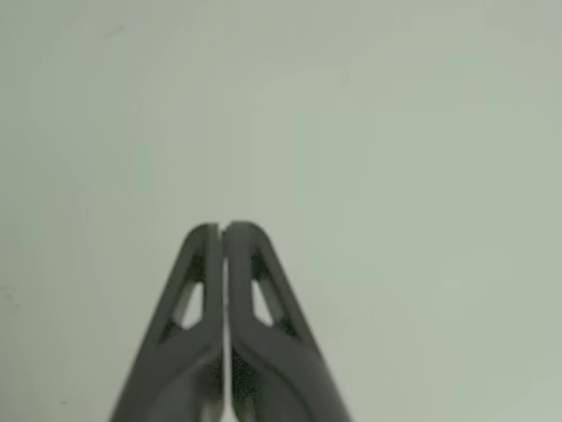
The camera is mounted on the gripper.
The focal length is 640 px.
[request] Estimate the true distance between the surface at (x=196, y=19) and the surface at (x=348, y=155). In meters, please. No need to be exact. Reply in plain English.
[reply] Measured point to point, the surface at (x=196, y=19) and the surface at (x=348, y=155) are 0.23 m apart.
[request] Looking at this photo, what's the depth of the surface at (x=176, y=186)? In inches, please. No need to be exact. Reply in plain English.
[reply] The surface at (x=176, y=186) is at a depth of 29 in.
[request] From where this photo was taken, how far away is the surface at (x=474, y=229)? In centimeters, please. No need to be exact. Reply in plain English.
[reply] The surface at (x=474, y=229) is at a depth of 80 cm.
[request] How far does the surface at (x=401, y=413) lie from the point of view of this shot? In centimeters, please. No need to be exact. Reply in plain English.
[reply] The camera sees the surface at (x=401, y=413) at a depth of 96 cm.
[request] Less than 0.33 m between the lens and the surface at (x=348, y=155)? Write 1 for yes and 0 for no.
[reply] 0
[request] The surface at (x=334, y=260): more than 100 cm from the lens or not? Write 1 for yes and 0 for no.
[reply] 0
